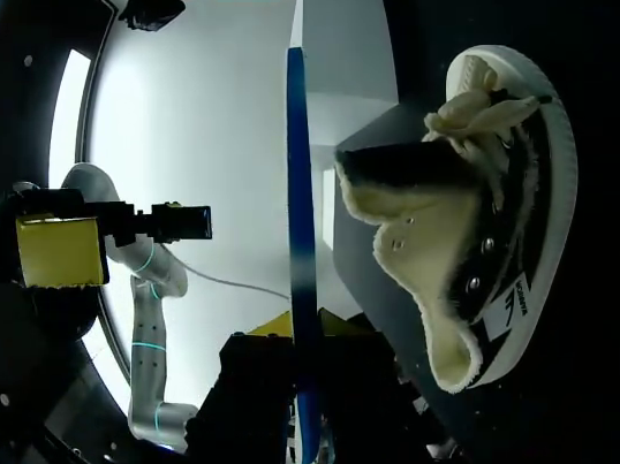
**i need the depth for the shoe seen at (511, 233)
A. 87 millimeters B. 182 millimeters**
A

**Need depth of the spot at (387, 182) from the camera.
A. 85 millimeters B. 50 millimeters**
A

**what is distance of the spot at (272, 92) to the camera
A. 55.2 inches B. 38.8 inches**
A

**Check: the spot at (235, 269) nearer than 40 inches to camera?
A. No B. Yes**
A

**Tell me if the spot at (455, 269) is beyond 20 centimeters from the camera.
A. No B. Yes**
A

